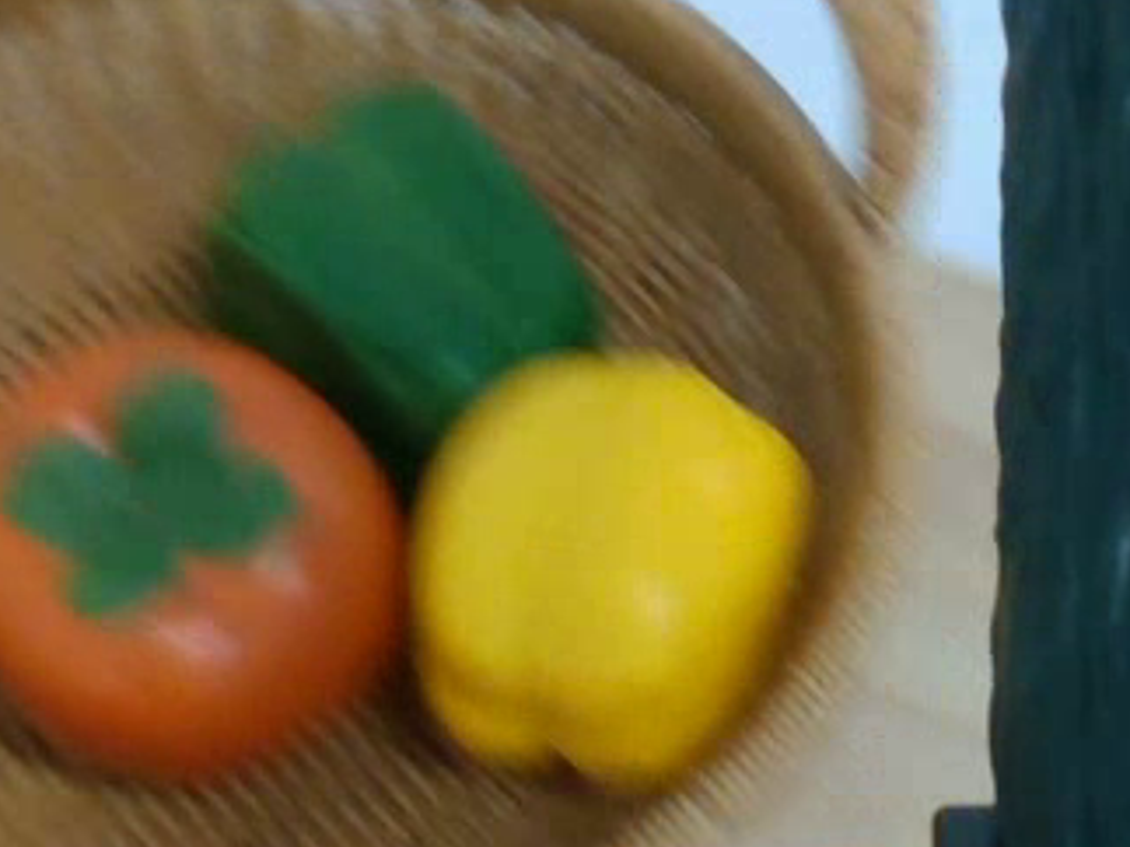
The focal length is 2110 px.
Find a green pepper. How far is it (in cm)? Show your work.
Position in the image: (390, 260)
Edge pixels: (285, 145), (482, 391)
Apparent size = sqrt((482 - 285)^2 + (391 - 145)^2) = 315 px
Actual size: about 6.9 cm
Depth = focal length * actual size / apparent size = 2110 * 6.9 / 315 = 46.2 cm
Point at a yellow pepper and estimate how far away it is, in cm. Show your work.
Position in the image: (606, 561)
Edge pixels: (567, 764), (643, 358)
Apparent size = sqrt((643 - 567)^2 + (764 - 358)^2) = 413 px
Actual size: about 8.4 cm
Depth = focal length * actual size / apparent size = 2110 * 8.4 / 413 = 42.9 cm
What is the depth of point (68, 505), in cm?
40.2
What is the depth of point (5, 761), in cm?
45.1
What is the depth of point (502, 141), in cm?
51.0
